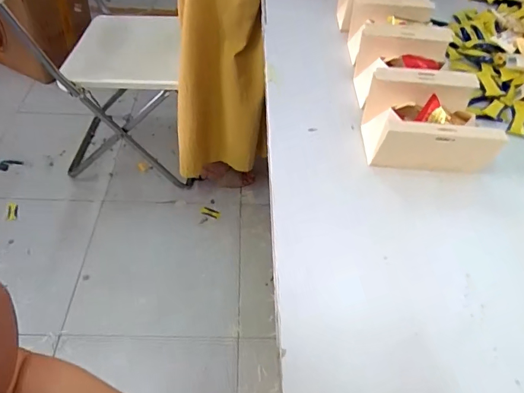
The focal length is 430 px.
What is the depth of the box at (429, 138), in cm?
52.0
